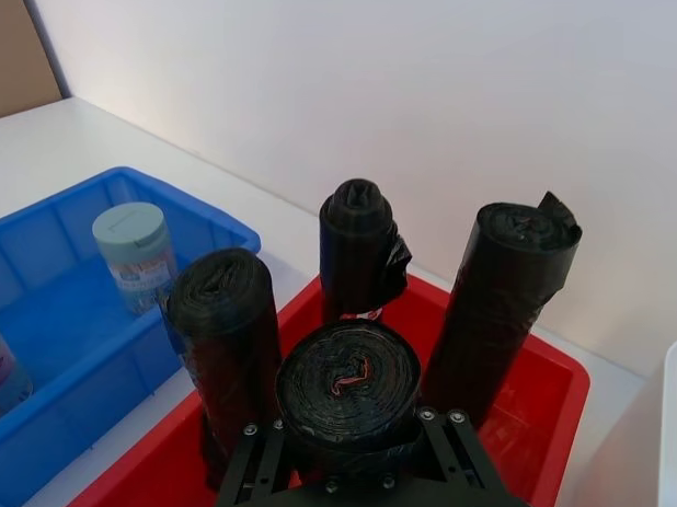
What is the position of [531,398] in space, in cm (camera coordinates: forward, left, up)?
(27.5, -12.4, -9.3)

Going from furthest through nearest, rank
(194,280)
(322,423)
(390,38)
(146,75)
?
(146,75), (390,38), (194,280), (322,423)

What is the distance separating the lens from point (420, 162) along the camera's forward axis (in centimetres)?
35.4

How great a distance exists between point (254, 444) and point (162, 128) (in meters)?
0.521

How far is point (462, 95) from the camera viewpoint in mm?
302

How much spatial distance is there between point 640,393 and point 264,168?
390 millimetres

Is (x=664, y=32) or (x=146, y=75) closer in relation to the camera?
(x=664, y=32)

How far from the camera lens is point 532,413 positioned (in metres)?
0.278

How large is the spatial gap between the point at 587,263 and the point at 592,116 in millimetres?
108

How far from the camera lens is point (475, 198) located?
0.340 m

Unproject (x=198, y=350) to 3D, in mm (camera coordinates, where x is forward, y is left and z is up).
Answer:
(160, 52, -36)

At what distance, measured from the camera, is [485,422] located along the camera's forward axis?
289mm

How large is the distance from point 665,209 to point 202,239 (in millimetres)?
334

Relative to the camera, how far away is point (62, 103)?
2.098 ft

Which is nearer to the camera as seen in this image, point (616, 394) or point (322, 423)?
point (322, 423)

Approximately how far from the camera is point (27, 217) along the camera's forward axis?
1.119 feet

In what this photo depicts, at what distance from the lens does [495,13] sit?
261 mm

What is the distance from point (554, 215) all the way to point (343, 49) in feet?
0.718

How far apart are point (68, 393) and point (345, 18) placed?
1.018 feet

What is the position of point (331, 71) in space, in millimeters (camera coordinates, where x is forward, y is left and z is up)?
(358, 6, 152)

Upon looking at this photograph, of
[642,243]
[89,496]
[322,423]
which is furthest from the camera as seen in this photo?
[642,243]

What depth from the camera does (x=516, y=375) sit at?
0.900ft

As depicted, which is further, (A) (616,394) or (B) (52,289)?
(B) (52,289)
